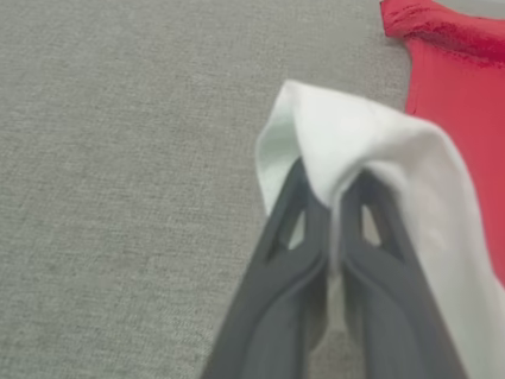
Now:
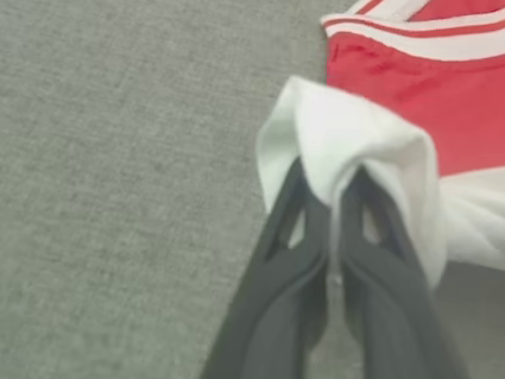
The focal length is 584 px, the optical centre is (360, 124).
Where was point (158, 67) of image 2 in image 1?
[57, 185]
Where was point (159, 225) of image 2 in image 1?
[53, 314]
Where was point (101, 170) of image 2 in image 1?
[6, 276]
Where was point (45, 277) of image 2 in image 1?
out of view
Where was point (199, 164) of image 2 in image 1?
[87, 261]
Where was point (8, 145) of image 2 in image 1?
out of view
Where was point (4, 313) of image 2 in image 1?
out of view
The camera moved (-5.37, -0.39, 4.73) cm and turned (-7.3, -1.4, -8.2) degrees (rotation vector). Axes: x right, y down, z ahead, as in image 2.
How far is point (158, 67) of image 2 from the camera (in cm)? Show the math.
Same point in image 1: (57, 185)
Lens distortion: small
Corrected for the turn = (57, 185) rotated by (7.3, 1.4, 8.2) degrees = (75, 68)
Shift in x = 75 - 158 = -83 px
Pixels from centre = 75 - 360 = -285 px
Depth = (focal length * move right - pixels from centre * move ahead) / shift = (584 * (-5.37) - (-285) * 4.73) / (-83) = (-3136.08 - (-1348.05)) / (-83) = -1788.03 / (-83) = 21.5 cm
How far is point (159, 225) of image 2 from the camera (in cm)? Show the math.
Same point in image 1: (53, 314)
Lens distortion: small
Corrected for the turn = (53, 314) rotated by (7.3, 1.4, 8.2) degrees = (61, 191)
Shift in x = 61 - 159 = -98 px
Pixels from centre = 61 - 360 = -299 px
Depth = (focal length * move right - pixels from centre * move ahead) / shift = (584 * (-5.37) - (-299) * 4.73) / (-98) = (-3136.08 - (-1414.27)) / (-98) = -1721.81 / (-98) = 17.6 cm
